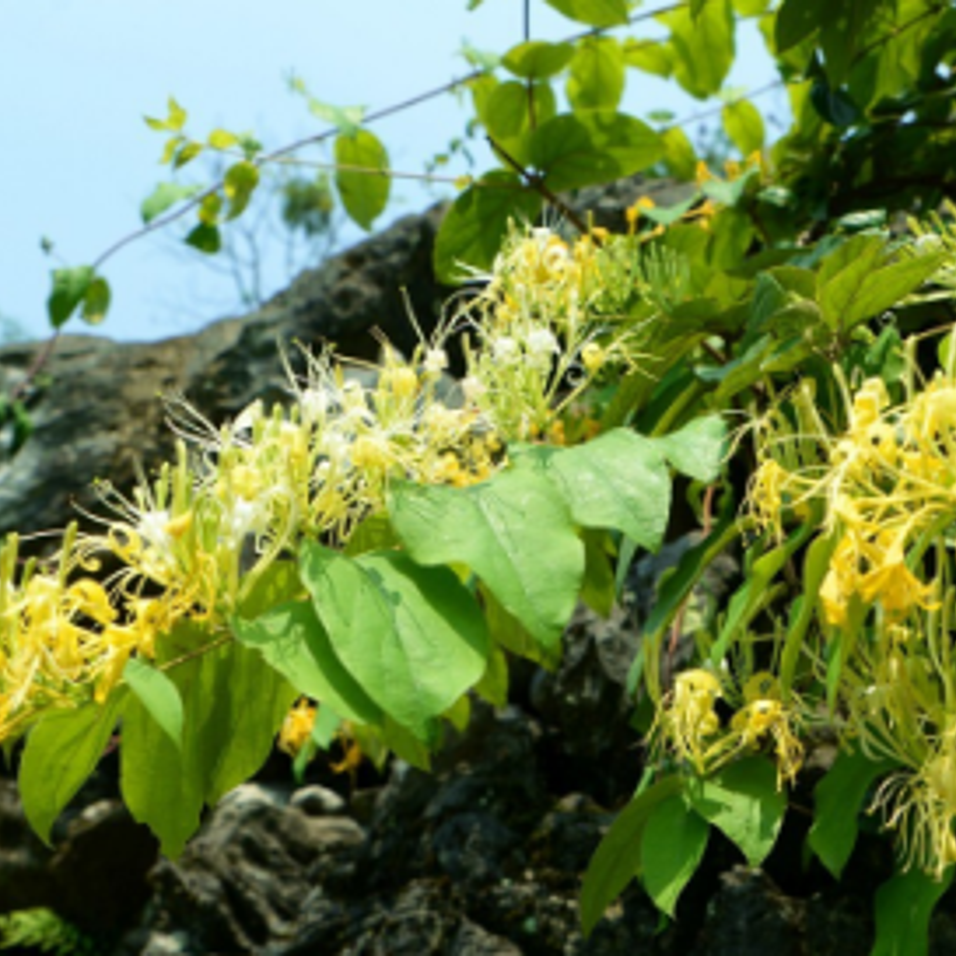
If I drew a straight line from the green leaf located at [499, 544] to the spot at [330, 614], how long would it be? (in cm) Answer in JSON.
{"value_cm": 6.7}
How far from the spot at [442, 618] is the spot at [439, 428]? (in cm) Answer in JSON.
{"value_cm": 11.1}
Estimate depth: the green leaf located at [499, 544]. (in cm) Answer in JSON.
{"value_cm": 81.9}
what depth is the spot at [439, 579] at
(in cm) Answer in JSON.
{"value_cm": 83.6}
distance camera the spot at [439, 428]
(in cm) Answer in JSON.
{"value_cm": 90.5}
